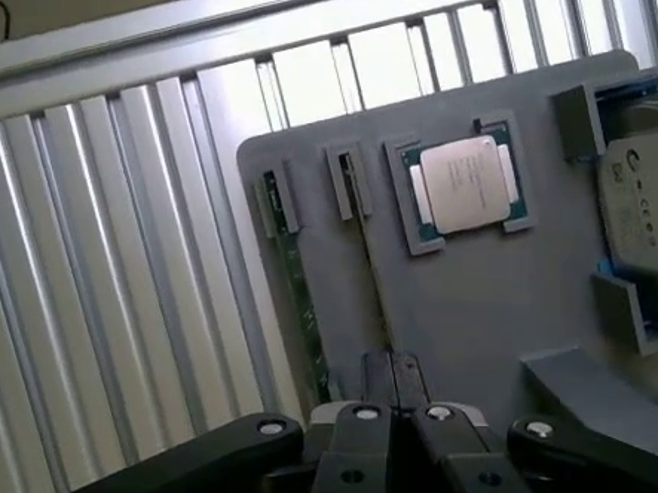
the ram at (296, 288) depth (from camera): 27.8 cm
point (633, 171) camera range: 24.8 cm
range to the square silver processor at (467, 181): 27.9 cm
point (57, 79) vs point (380, 416) farther: Point (57, 79)
depth to the grey holder plate at (493, 294): 29.9 cm
true distance the grey holder plate at (493, 294) to the ram at (296, 288): 10.2 cm
depth of point (523, 213): 28.4 cm
point (471, 395) depth estimate: 30.4 cm
